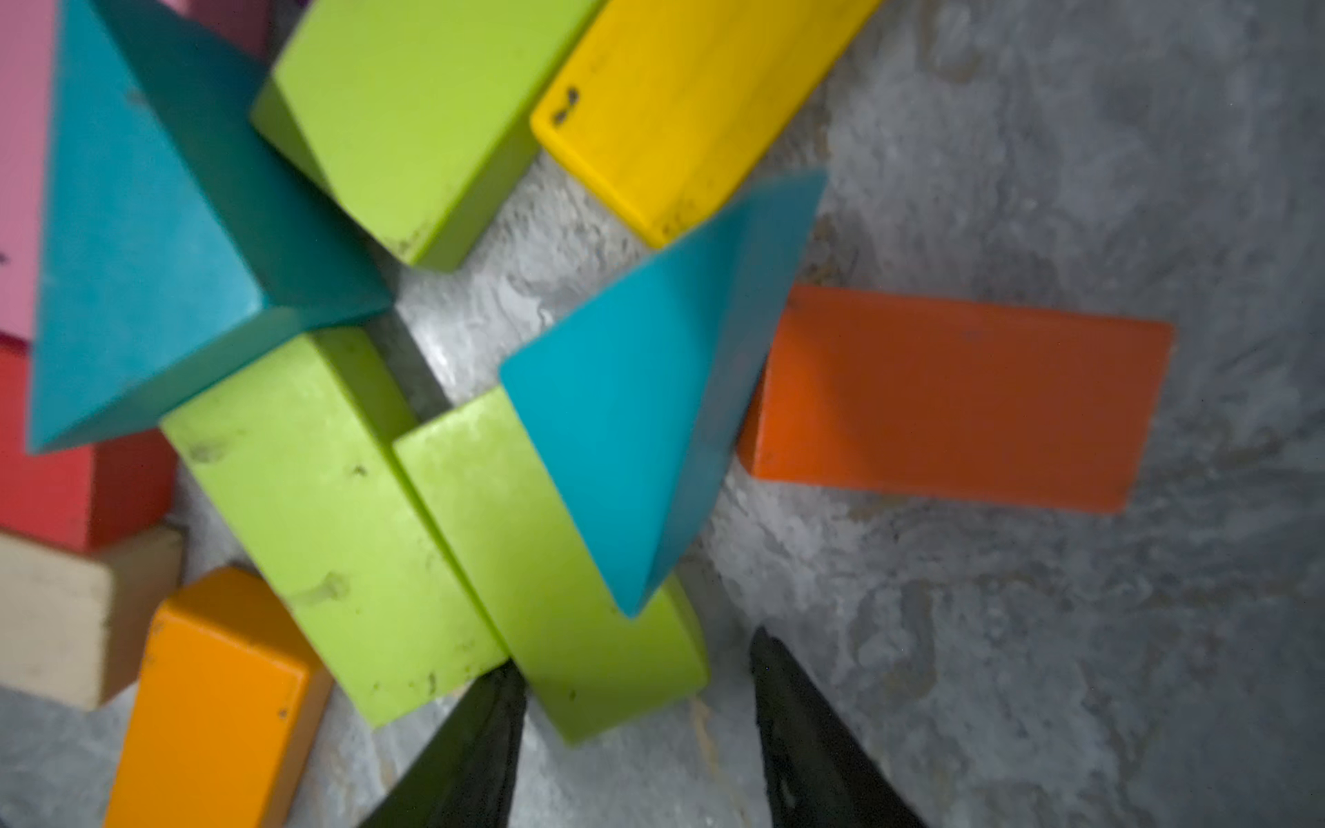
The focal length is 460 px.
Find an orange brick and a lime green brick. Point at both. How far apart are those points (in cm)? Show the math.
Orange brick: pixel (953, 401), depth ≈ 7.3 cm
Lime green brick: pixel (566, 566), depth ≈ 8.0 cm
Difference across the image ≈ 6.8 cm
Depth difference = 8.0 - 7.3 = 0.7 cm
Straight-line distance = √(difference across the image² + depth difference²) = √(6.8² + 0.7²) = 6.8 cm
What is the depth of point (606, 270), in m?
0.081
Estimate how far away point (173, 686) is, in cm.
8.0
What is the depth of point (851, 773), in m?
0.062
